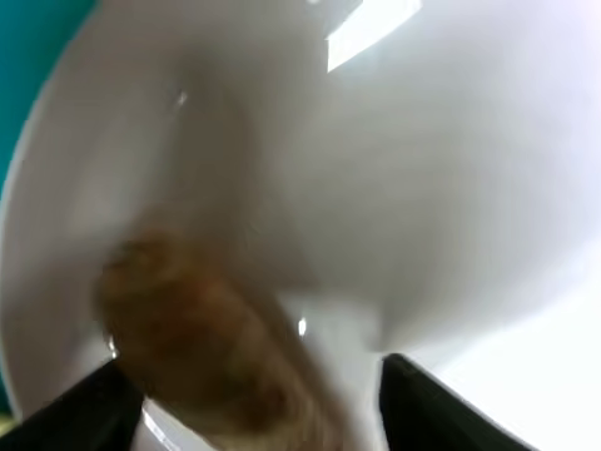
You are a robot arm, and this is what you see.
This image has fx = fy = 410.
### Which is further off, the brown sausage seen at (207, 338) or pixel (436, 311)?
pixel (436, 311)

### For this image, determine the depth of pixel (173, 33). [millimeters] Just the number.
72

### what's the real distance pixel (65, 189) to pixel (436, 311)
[millimeters] Just the number.
91

### How far back from the lens is pixel (21, 31) (millimeters)? Just the number.
77

### Tell me the distance from the viewpoint to pixel (104, 401). [millimeters] Just the number.
69

### the depth at pixel (64, 285) (millimeters)? Just the number.
83

